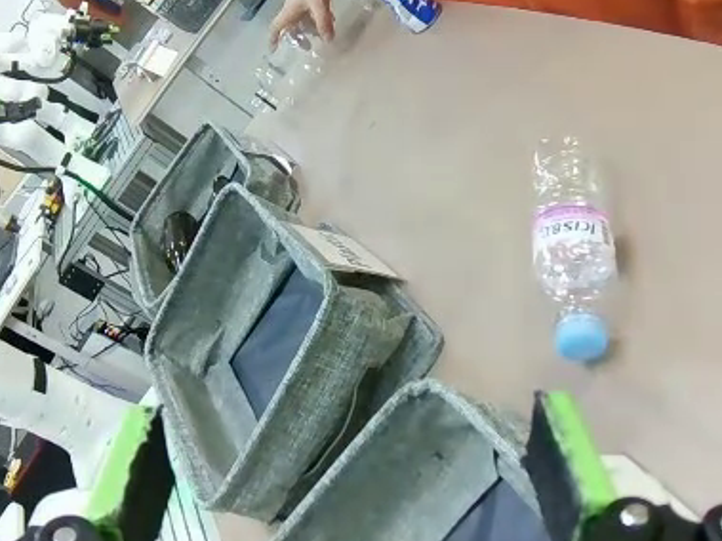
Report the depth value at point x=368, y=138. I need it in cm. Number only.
78.7

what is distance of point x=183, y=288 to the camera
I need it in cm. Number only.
73.2

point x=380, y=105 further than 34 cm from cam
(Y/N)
Y.

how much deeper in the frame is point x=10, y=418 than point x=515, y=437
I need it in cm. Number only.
53.5

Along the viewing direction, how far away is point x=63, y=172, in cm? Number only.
242.9

